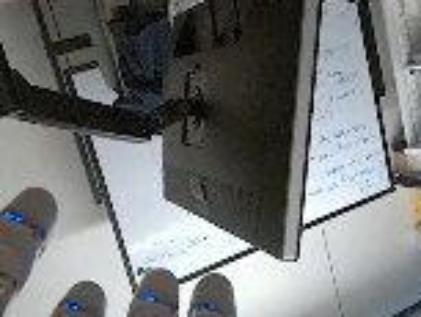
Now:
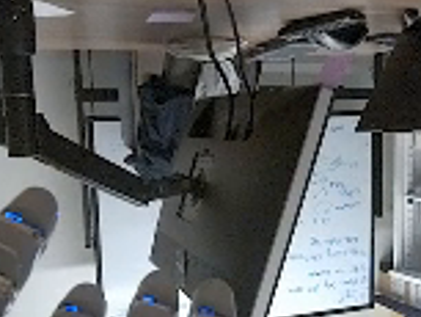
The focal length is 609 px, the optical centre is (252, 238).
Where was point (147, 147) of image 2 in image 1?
[132, 84]
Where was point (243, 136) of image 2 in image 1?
[233, 38]
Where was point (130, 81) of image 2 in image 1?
[99, 20]
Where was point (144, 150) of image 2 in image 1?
[130, 88]
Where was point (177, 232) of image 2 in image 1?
[187, 161]
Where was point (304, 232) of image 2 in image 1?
[316, 129]
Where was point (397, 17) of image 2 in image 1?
out of view
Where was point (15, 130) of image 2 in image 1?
out of view
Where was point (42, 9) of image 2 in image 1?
out of view
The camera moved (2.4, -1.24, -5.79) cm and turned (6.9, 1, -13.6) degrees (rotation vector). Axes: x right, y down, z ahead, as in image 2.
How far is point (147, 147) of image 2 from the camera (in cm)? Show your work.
Match in image 1: (132, 84)
Lens distortion: small, but non-square pixels can throw off triangulation
Depth by eye ≈ 174.6 cm
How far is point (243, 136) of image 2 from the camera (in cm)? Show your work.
Match in image 1: (233, 38)
Lens distortion: small, but non-square pixels can throw off triangulation
Depth by eye ≈ 103.5 cm
